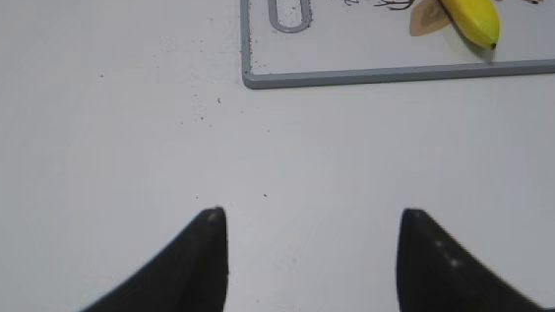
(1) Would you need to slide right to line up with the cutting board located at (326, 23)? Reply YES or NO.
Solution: YES
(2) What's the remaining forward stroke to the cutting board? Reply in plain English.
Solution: That'd be 36.4 cm.
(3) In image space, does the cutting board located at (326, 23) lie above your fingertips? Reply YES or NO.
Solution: YES.
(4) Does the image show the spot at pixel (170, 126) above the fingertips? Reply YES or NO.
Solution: YES.
